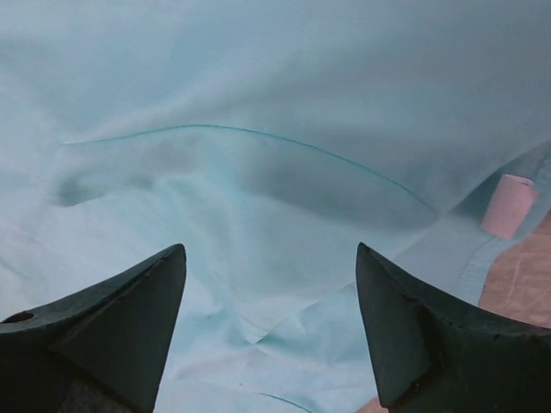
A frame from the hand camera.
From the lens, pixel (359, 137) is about 16.5 cm away.
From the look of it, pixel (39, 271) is 26.0 cm from the camera.
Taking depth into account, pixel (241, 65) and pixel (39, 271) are 21.5 cm apart.
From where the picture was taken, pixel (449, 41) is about 13.8 cm away.
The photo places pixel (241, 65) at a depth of 15.9 cm.
